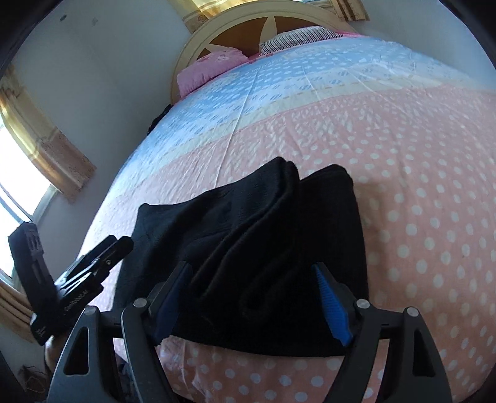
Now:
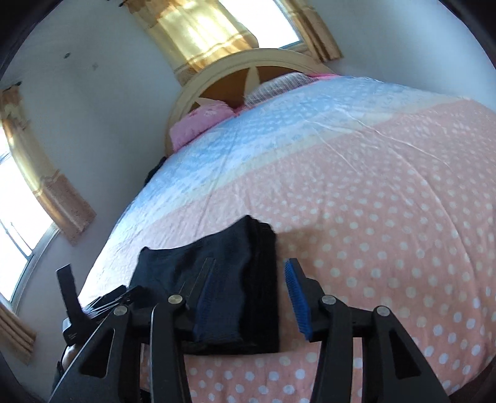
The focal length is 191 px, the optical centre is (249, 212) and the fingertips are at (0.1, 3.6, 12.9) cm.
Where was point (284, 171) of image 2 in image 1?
[333, 113]
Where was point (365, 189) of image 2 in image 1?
[439, 150]
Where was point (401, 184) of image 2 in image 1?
[472, 155]
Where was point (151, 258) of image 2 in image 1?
[149, 215]
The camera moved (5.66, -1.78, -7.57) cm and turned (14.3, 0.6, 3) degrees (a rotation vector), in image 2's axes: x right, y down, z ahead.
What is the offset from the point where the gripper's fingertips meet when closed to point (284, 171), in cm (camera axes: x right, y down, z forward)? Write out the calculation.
In image 1: (333, 113)
Lens distortion: too large to triangulate
Depth by eye ≈ 36.3 cm
Right of the camera ≈ 6.7 cm
Down from the camera ≈ -8.0 cm
Offset = (right, down, depth) - fingertips = (6.7, -8.0, 36.3) - (0.1, 3.6, 12.9) = (6.6, -11.6, 23.4) cm
Would closing now pinch that exact spot? no
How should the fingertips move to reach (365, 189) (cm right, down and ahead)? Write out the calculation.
In image 1: (439, 150)
Lens distortion: too large to triangulate
Depth by eye ≈ 21.3 cm
Right of the camera ≈ 14.9 cm
Down from the camera ≈ -3.0 cm
Offset = (right, down, depth) - fingertips = (14.9, -3.0, 21.3) - (0.1, 3.6, 12.9) = (14.8, -6.6, 8.4) cm
Would closing now pinch that exact spot? no
